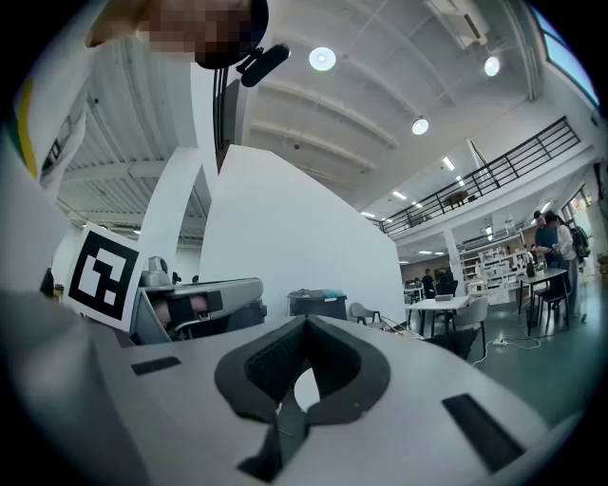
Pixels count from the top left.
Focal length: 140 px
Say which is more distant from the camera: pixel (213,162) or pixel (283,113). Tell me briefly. Between pixel (213,162) and pixel (283,113), the object deeper in the scene is pixel (283,113).
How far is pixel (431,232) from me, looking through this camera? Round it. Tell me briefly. The distance between the lens and pixel (431,232) is 360 centimeters.
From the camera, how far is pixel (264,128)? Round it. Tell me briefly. From the lens, pixel (264,128) is about 382 centimeters away.
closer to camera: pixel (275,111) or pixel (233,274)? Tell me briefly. Of pixel (275,111) and pixel (233,274), the lower depth value goes to pixel (233,274).
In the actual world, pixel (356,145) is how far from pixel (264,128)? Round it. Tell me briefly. A string stretched from pixel (356,145) to pixel (264,128) would measure 336 centimeters.
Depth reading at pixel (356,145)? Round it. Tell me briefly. The distance between the lens and pixel (356,145) is 467 centimeters.
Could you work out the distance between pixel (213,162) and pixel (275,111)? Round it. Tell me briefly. Pixel (213,162) and pixel (275,111) are 365 centimeters apart.
